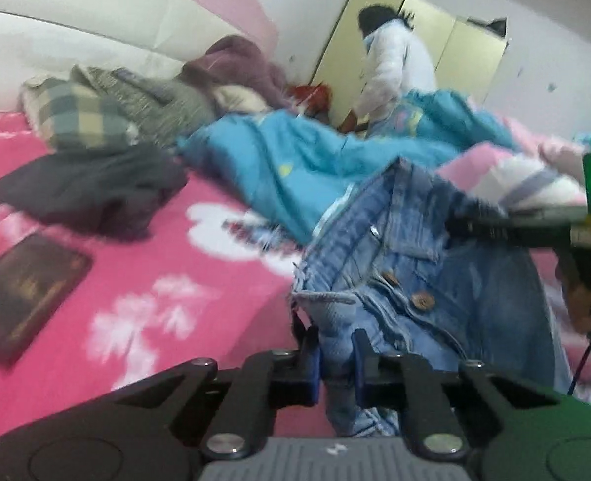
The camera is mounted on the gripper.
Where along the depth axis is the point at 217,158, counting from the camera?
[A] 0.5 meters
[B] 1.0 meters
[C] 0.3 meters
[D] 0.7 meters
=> [D] 0.7 meters
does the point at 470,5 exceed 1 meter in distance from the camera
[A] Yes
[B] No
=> [A] Yes
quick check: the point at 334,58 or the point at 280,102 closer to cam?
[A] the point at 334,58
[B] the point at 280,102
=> [B] the point at 280,102
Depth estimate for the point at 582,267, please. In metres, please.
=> 0.2 meters
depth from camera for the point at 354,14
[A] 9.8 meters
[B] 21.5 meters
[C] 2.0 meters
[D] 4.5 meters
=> [C] 2.0 meters
